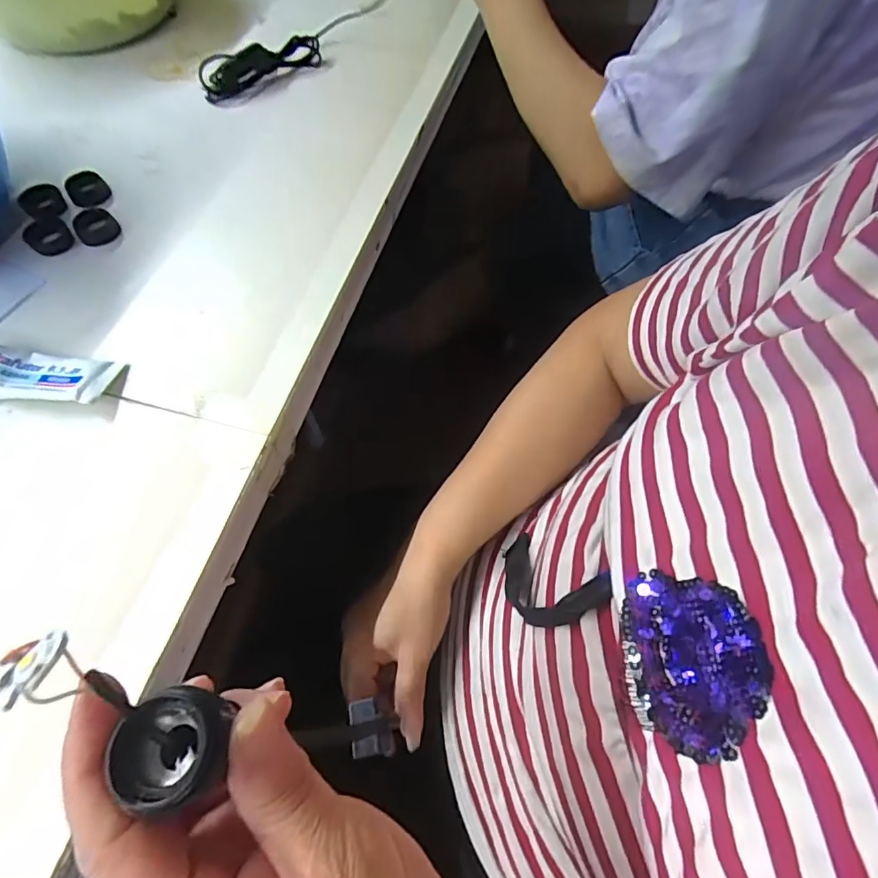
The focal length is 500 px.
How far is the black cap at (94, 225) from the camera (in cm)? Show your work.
Edge pixels: (73, 227), (121, 227)
Physical span ≈ 3.6 cm
Span in pixels = 121 − 73 = 48 px
Distance from the camera = focal length × physical span ÷ span in pixels = 500 × 3.6 ÷ 48 = 37.5 cm
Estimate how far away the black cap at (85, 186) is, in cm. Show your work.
Edge pixels: (64, 189), (111, 189)
Physical span ≈ 3.6 cm
Span in pixels = 111 − 64 = 47 px
Distance from the camera = focal length × physical span ÷ span in pixels = 500 × 3.6 ÷ 47 = 38.3 cm
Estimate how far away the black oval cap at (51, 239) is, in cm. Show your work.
Edge pixels: (22, 236), (74, 237)
Physical span ≈ 3.8 cm
Span in pixels = √((74 − 22)² + (237 − 236)²) = 52 px
Distance from the camera = focal length × physical span ÷ span in pixels = 500 × 3.8 ÷ 52 = 36.5 cm
